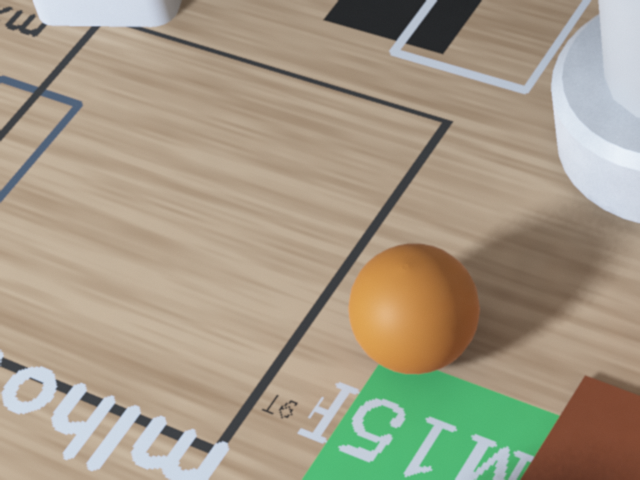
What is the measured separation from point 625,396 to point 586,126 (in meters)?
0.096

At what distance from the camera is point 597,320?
2.091 ft

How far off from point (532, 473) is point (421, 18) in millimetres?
220

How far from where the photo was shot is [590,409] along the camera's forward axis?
611mm

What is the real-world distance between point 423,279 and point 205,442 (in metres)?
0.092

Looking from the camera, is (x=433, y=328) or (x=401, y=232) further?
(x=401, y=232)

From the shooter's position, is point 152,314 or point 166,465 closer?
point 166,465

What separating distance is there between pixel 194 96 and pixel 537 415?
0.205 m

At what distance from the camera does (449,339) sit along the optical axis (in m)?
0.610

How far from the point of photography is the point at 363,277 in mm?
618

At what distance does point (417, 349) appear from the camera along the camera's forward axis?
0.609 meters

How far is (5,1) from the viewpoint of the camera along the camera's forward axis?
2.615 ft

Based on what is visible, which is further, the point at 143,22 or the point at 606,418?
the point at 143,22

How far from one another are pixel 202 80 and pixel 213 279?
0.336ft

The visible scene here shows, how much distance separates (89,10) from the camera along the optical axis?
77.1 cm

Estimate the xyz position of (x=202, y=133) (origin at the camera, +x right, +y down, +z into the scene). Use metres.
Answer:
(-0.045, -0.040, 0.727)

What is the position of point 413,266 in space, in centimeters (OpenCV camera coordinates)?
(3.0, 0.8, 61.0)

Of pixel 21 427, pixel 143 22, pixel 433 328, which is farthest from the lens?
pixel 143 22

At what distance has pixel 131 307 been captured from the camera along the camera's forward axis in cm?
67.6

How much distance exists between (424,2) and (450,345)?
0.191 m

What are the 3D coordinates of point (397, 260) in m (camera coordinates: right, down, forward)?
(0.025, 0.007, 0.613)

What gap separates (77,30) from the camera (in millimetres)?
777

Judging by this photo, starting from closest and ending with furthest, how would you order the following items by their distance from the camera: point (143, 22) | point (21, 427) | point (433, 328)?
1. point (433, 328)
2. point (21, 427)
3. point (143, 22)
